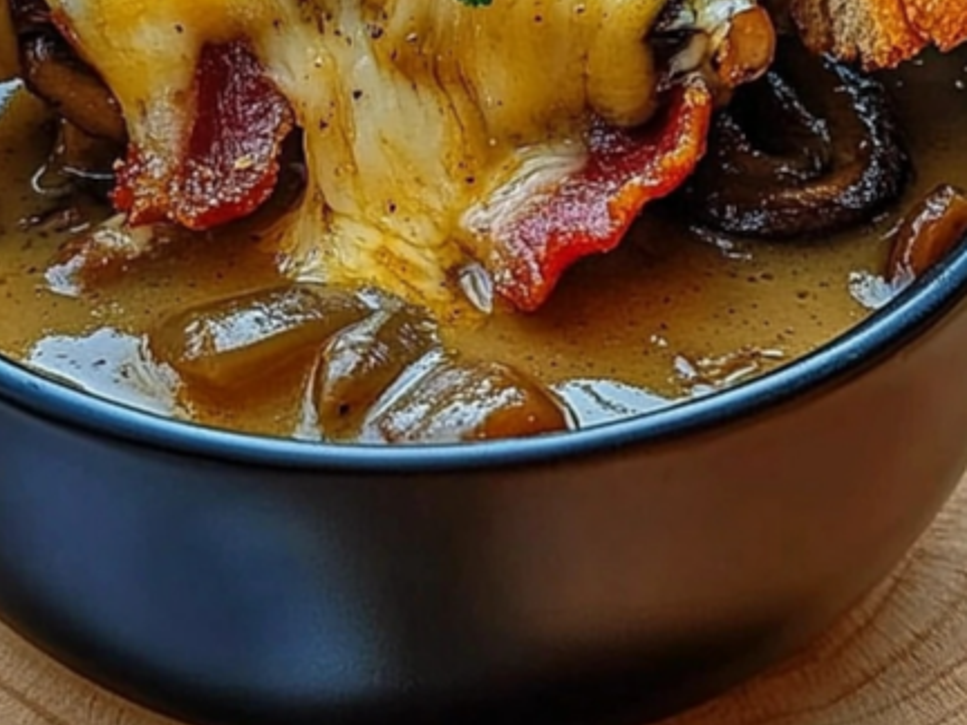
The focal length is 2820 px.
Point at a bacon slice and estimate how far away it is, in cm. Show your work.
Position in the image: (598, 198)
Edge pixels: (495, 287), (710, 99)
Apparent size = √((710 - 495)² + (287 - 99)²) = 286 px
Physical size ≈ 3.1 cm
Depth = focal length × physical size / apparent size = 2820 × 3.1 / 286 = 30.6 cm
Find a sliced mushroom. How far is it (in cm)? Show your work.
Position in the image: (800, 153)
Edge pixels: (690, 206), (889, 108)
Apparent size = √((889 - 690)² + (206 - 108)²) = 222 px
Physical size ≈ 2.6 cm
Depth = focal length × physical size / apparent size = 2820 × 2.6 / 222 = 33.0 cm
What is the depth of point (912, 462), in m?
0.298
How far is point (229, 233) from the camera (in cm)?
32.4
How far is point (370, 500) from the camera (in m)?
0.275
